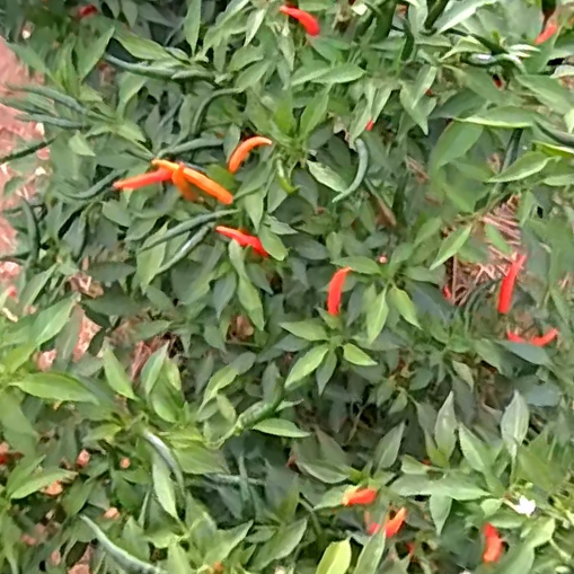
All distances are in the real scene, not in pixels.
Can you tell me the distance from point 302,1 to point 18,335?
347 mm

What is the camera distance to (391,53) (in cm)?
48.5

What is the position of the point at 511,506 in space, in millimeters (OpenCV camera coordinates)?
(154, 150, 446)

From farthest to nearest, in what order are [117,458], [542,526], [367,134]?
1. [117,458]
2. [367,134]
3. [542,526]

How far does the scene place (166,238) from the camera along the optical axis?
0.53m

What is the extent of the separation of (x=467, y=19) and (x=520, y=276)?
0.28m

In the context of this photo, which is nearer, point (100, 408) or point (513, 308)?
point (100, 408)

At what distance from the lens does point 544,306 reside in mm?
644

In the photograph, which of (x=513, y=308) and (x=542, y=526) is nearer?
(x=542, y=526)

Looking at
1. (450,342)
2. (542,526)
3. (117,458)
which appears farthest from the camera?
(450,342)

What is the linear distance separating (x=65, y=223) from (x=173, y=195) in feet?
0.45

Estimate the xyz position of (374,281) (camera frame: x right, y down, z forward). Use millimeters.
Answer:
(75, -5, 549)

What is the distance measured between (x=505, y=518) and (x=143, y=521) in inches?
10.97

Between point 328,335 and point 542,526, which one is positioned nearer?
point 542,526

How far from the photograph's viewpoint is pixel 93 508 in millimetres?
550

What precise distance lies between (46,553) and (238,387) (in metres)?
0.22

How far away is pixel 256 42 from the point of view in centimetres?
50.9

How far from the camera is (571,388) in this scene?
2.043 ft

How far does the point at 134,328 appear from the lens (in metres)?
0.62

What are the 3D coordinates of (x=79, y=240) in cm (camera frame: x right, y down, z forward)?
(-19.2, -4.3, 59.6)

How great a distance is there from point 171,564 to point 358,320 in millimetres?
230

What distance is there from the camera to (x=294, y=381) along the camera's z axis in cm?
52.4

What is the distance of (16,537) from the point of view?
54.4 centimetres
